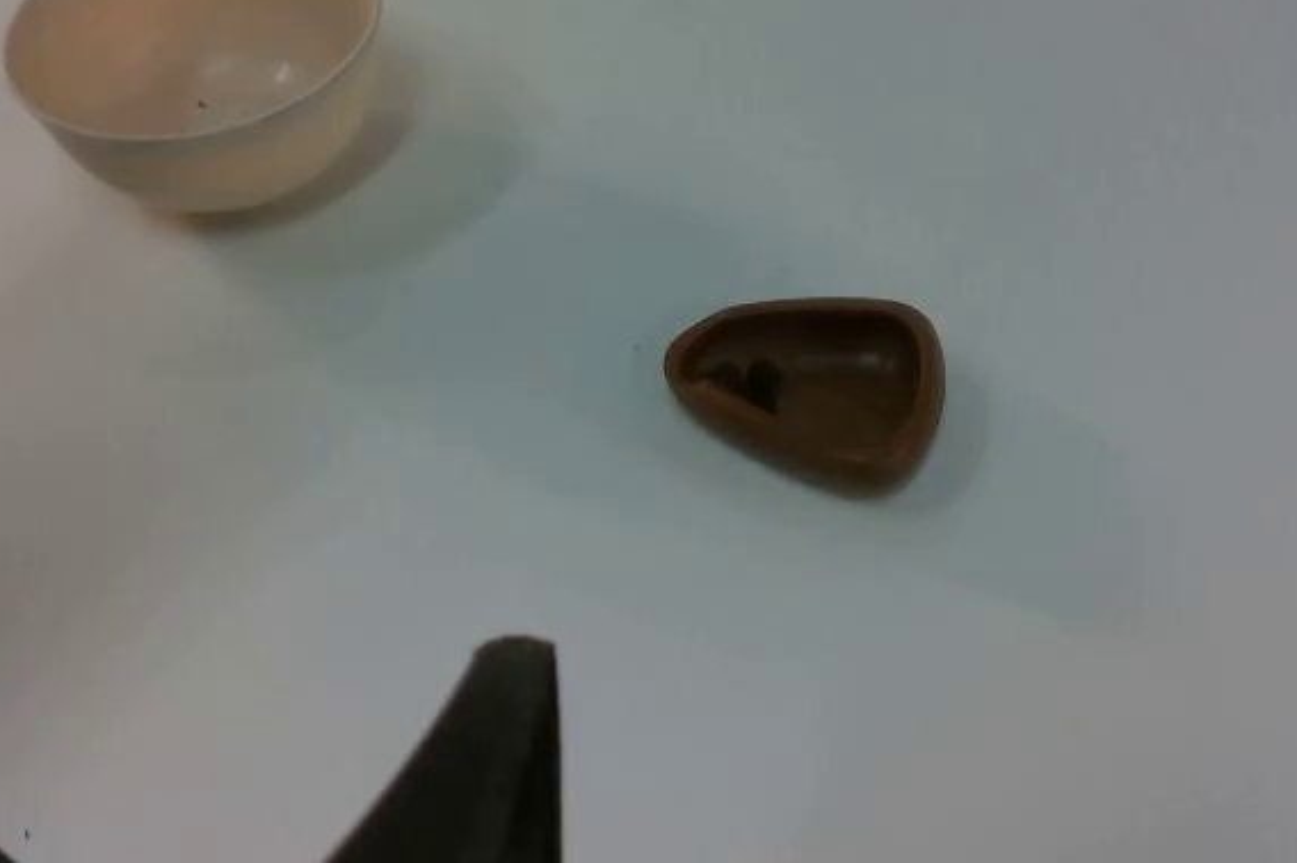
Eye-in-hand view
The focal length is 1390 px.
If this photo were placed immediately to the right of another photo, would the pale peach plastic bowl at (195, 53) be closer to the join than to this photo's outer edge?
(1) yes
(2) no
1
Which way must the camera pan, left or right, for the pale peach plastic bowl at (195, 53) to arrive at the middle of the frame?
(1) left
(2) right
1
